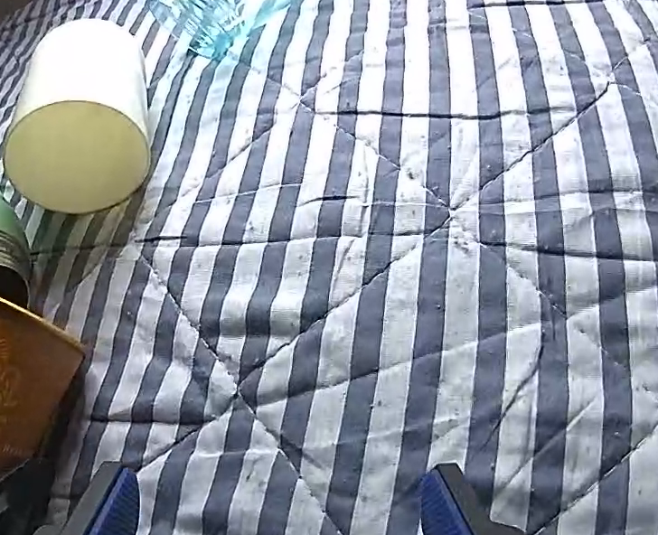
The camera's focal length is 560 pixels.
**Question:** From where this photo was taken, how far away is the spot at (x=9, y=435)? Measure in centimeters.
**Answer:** 18.1 cm

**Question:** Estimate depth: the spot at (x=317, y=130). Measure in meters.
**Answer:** 0.258 m

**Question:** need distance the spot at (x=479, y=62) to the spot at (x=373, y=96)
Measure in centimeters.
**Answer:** 5.5 cm

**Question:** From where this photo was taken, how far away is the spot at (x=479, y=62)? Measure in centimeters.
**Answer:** 25.0 cm

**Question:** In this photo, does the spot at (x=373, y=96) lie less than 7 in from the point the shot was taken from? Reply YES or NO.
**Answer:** NO

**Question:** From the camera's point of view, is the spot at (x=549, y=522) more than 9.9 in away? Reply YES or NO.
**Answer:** NO

